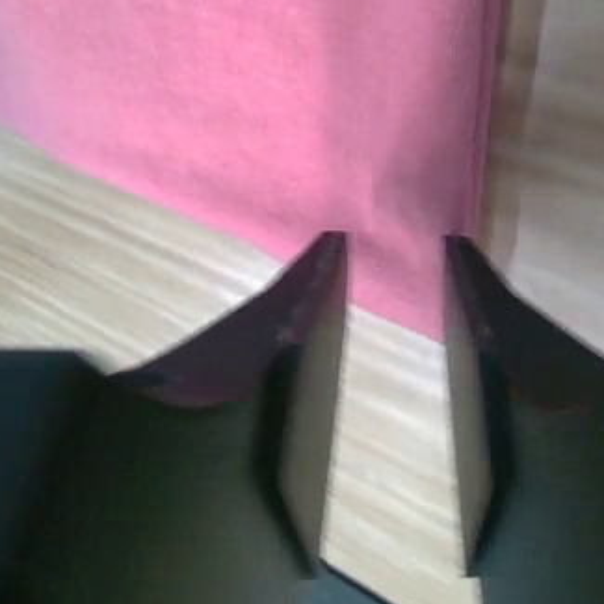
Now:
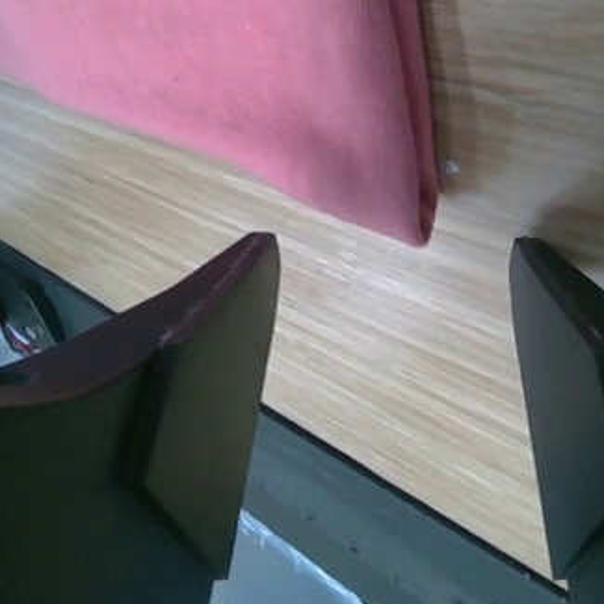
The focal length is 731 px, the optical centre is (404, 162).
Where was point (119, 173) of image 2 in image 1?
[94, 267]
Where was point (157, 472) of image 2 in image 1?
on the gripper
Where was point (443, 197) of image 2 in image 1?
moved
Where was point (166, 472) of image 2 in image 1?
on the gripper
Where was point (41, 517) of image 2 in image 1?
on the gripper
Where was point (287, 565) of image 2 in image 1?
out of view
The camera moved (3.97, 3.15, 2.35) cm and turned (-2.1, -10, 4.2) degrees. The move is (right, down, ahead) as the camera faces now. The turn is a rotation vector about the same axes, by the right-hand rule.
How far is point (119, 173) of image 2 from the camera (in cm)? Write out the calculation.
Match in image 1: (94, 267)
Lens distortion: small
Corrected for the turn = (94, 267) rotated by (2.1, 10, -4.2) degrees = (243, 251)
Parallax in x = 243 − 119 = 124 px
Pixels from centre = 243 − 404 = -161 px
Depth = (focal length × move right − pixels from centre × move ahead) ÷ parallax = (731 × 3.97 − (-161) × 2.35) ÷ 124 = (2902.07 − (-378.35)) ÷ 124 = 3280.42 ÷ 124 = 26.5 cm
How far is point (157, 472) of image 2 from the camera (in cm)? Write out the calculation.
Match in image 1: it moves with the camera, so can't triangulate
Depth ≈ 7.5 cm
